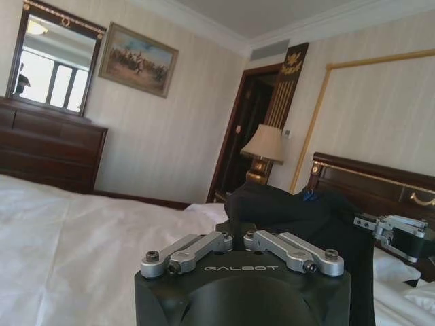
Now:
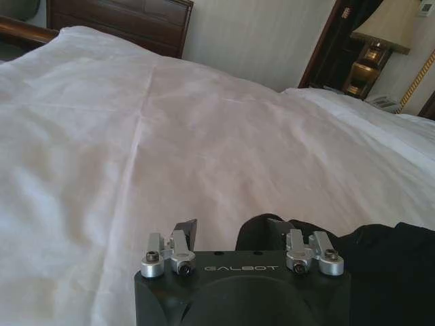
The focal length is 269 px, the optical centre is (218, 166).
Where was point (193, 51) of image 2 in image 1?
[108, 168]
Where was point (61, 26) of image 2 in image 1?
out of view
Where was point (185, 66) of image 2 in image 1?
[94, 209]
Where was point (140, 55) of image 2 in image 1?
[50, 206]
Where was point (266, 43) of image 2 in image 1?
[177, 155]
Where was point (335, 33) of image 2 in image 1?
[233, 145]
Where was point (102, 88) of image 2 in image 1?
[9, 265]
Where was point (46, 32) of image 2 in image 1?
out of view
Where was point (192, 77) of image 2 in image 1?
[98, 223]
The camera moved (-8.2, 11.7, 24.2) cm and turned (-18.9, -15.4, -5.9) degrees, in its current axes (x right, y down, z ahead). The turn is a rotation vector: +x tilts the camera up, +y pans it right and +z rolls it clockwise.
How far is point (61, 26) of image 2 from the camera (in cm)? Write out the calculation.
Match in image 1: out of view, so can't triangulate
Estimated depth: about 224.5 cm
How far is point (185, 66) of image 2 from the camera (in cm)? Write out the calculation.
Match in image 1: (94, 209)
Lens distortion: small
Without the rotation = (94, 209) rotated by (18.9, 15.4, 5.9) degrees = (174, 111)
Shift in y = 111 - 66 = 45 px
Pixels from centre = 111 - 166 = -55 px
Depth = (focal length * move down - pixels from centre * move ahead) / shift = (269 * 11.7 - (-55) * 24.2) / 45 = (3147.3 - (-1331)) / 45 = 4478.3 / 45 = 99.5 cm
